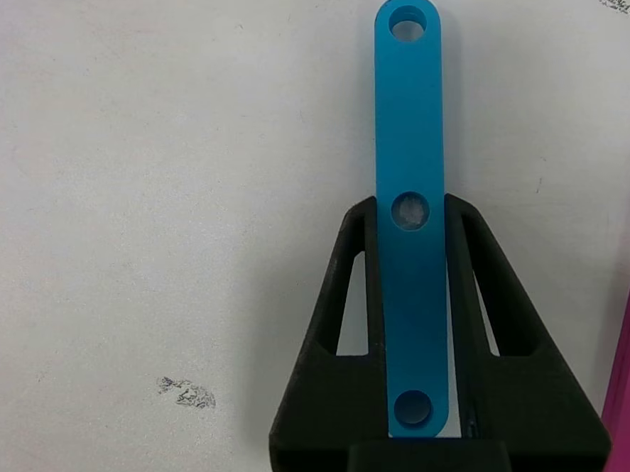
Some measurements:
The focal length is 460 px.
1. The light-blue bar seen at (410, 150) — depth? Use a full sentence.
The z-distance from the camera to the light-blue bar seen at (410, 150) is 115 millimetres.
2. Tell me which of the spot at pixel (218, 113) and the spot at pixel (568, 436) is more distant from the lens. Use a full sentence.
From the camera's viewpoint, the farther of the spot at pixel (218, 113) and the spot at pixel (568, 436) is the spot at pixel (218, 113).
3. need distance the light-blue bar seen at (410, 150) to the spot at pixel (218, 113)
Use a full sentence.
A string stretched from the light-blue bar seen at (410, 150) to the spot at pixel (218, 113) would measure 53 millimetres.
